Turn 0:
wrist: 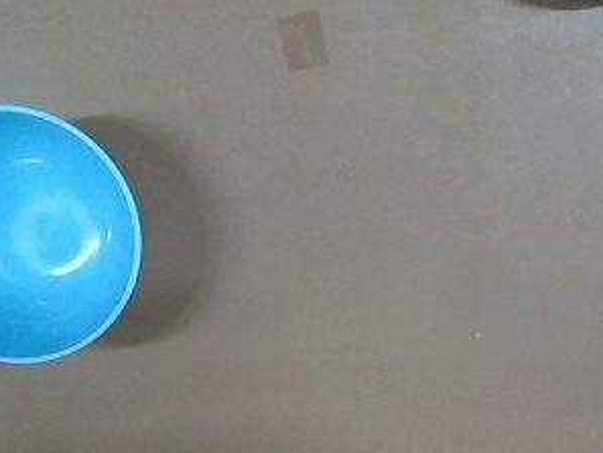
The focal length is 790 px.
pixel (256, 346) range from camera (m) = 0.479
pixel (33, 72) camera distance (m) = 0.472
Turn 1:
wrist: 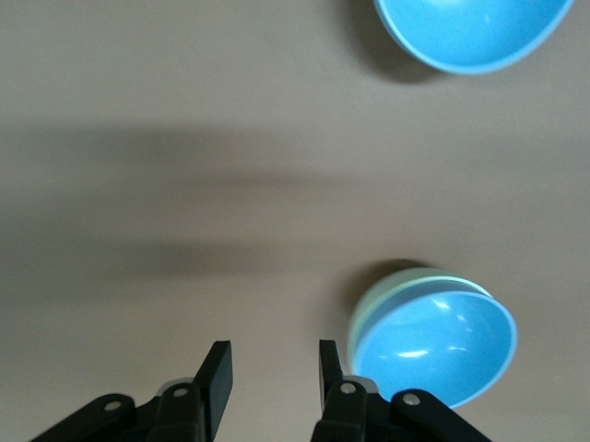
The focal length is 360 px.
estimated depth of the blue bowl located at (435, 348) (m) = 0.338
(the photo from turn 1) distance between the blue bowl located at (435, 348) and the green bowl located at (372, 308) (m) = 0.095
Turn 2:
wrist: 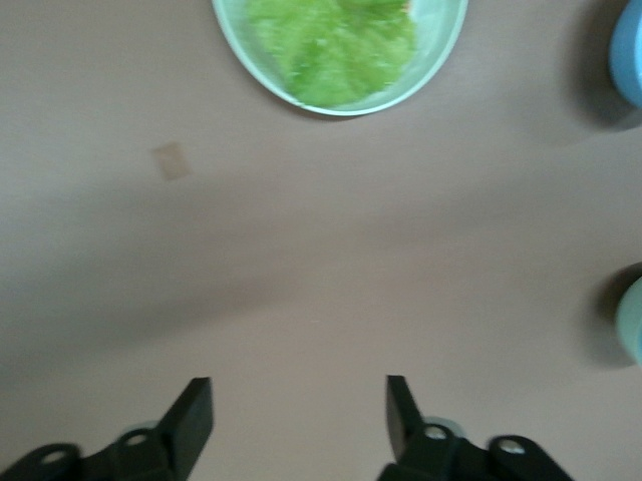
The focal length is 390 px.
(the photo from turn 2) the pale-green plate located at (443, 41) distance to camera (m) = 0.320
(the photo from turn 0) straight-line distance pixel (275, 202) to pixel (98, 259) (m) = 0.108
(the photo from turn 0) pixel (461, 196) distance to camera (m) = 0.467
